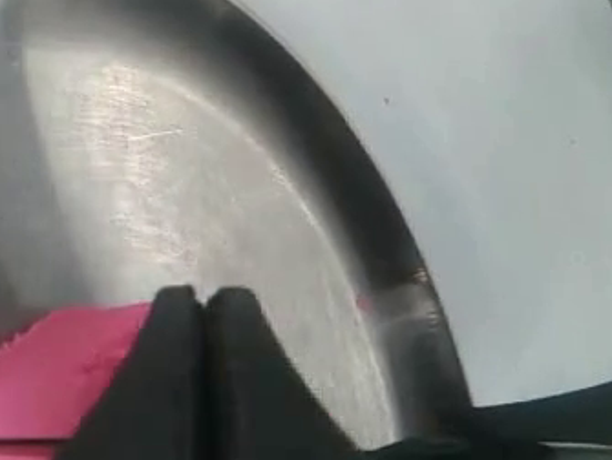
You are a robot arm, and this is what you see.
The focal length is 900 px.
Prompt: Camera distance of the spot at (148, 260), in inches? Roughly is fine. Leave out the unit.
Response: 9

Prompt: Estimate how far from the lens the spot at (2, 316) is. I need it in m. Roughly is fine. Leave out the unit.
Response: 0.18

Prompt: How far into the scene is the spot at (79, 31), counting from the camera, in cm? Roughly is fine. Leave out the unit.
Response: 21

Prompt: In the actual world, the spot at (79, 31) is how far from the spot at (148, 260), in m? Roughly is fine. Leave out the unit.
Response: 0.06

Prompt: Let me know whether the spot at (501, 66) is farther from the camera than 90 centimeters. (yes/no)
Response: no

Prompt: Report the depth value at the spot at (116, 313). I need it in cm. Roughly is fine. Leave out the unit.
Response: 18

